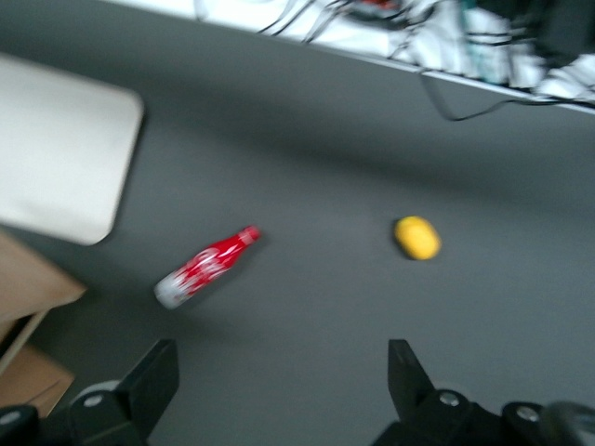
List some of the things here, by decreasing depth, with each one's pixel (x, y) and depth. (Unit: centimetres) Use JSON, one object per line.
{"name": "black cable", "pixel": [510, 51], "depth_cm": 64.5}
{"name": "black cable", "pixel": [435, 98], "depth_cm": 64.2}
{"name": "black cable", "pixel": [419, 26], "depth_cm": 63.8}
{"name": "black cable", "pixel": [315, 32], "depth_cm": 63.1}
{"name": "yellow lemon", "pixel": [416, 236], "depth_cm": 59.9}
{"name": "red soda bottle", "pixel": [213, 261], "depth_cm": 58.6}
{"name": "cardboard box", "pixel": [32, 377], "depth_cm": 58.1}

